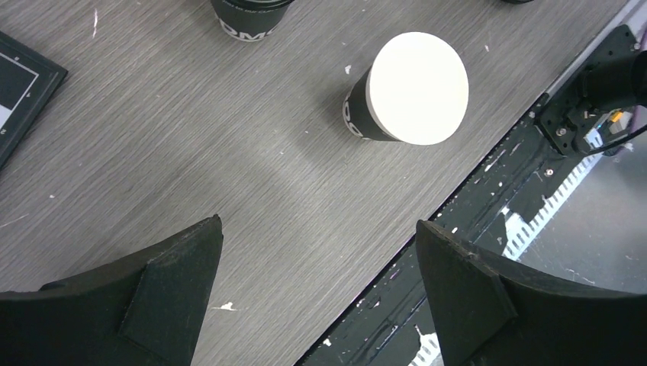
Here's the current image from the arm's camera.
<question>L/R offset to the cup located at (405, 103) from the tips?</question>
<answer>Right by 67 millimetres.</answer>
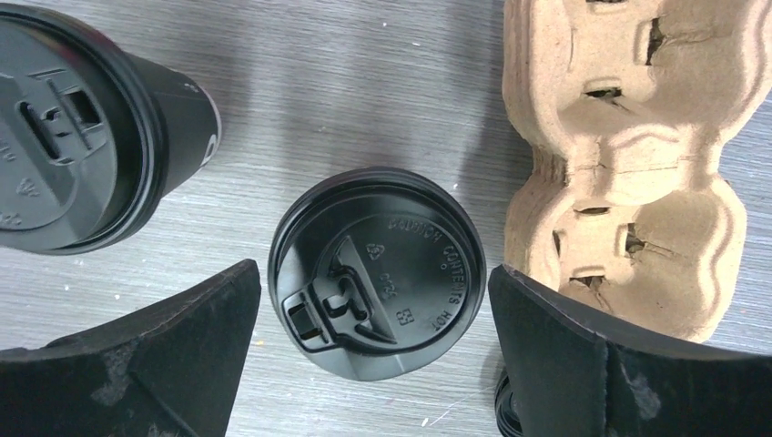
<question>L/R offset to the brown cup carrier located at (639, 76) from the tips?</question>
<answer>Right by 138 millimetres.</answer>
